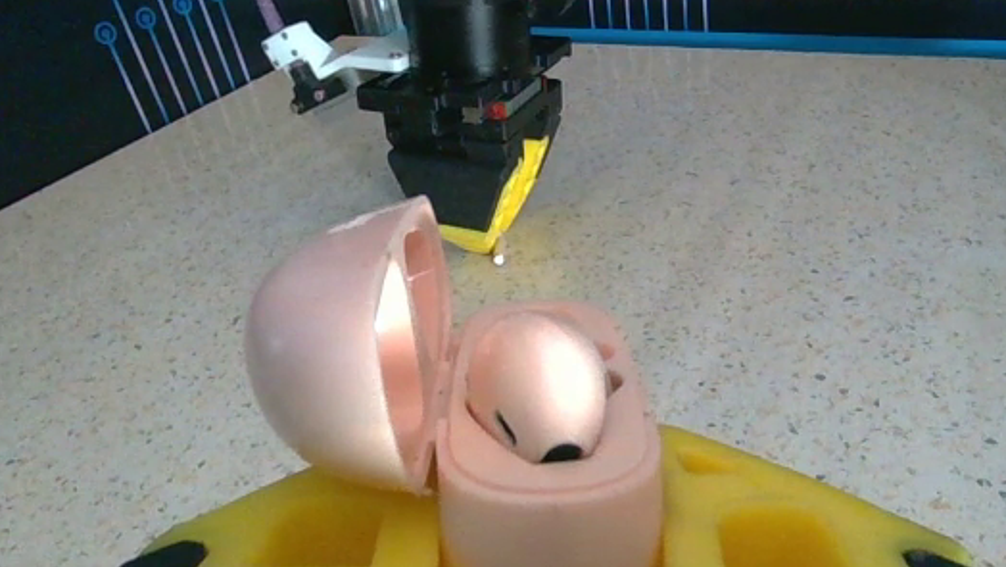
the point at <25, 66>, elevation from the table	8.3 cm
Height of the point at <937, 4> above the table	1.8 cm
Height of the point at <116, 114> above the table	2.4 cm
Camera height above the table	21.0 cm
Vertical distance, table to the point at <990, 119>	0.0 cm
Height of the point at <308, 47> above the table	11.2 cm
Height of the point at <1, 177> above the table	1.9 cm
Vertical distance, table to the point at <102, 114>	2.9 cm
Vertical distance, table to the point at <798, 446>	0.0 cm
